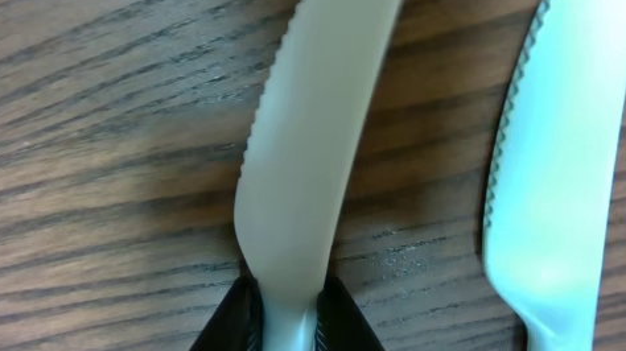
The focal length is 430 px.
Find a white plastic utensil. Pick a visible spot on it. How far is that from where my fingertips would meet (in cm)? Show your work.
Where the fingertips would meet: at (283, 300), depth: about 9.5 cm
White plastic utensil: at (550, 178), depth: about 8.3 cm
Forward = object depth - fingertip depth = 8.3 - 9.5 = -1.2 cm
Right of the fingertips: about 5.2 cm
Down from the fingertips: about -2.8 cm
Distance = sqrt(forward^2 + right^2 + down^2) = sqrt((-1.2)^2 + 5.2^2 + (-2.8)^2) = 6.0 cm
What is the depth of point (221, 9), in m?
0.077
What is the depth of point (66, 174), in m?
0.089
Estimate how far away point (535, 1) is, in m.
0.075
